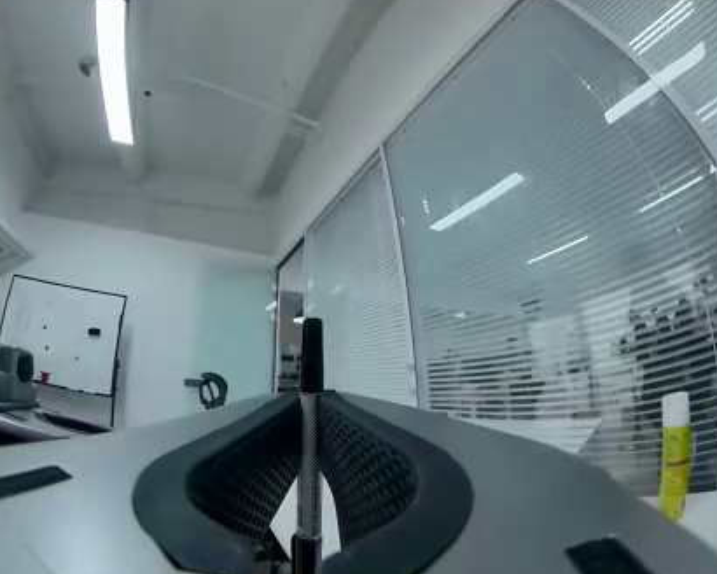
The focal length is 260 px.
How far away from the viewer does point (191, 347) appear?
2.213 meters

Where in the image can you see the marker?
[310, 345]

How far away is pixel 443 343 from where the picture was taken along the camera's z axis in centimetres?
96.1

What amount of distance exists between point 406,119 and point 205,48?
1.753 m

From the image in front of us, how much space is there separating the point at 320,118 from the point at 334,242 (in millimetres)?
1432

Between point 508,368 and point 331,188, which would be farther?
point 331,188

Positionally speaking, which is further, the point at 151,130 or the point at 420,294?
the point at 151,130

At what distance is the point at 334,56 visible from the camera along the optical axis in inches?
68.32

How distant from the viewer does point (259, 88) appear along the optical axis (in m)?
1.844

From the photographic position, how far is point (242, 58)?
5.071 feet

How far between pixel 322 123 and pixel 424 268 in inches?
76.65

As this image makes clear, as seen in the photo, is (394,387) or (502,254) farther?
(394,387)

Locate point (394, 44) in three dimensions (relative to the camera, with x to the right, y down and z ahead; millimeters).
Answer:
(295, -1585, 1344)

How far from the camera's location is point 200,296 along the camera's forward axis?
93.37 inches

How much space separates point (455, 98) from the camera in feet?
3.223

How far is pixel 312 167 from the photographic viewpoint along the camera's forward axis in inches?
89.79

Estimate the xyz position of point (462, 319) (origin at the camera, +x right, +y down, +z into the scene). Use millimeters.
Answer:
(362, 115, 908)

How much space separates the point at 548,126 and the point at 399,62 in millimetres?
1123
